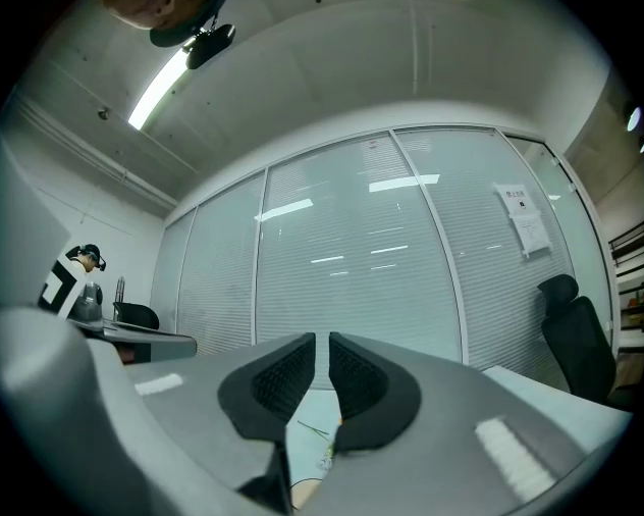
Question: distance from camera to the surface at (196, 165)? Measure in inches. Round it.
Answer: About 86 in.

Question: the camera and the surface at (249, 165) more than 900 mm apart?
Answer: yes

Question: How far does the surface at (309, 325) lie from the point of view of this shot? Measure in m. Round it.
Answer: It's roughly 0.77 m from the lens.

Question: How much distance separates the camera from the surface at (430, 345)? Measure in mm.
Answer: Roughly 557 mm.

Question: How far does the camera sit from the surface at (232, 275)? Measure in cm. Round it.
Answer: The surface at (232, 275) sits about 105 cm away.

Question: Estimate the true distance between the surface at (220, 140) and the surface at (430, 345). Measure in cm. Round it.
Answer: It comes to 345 cm.

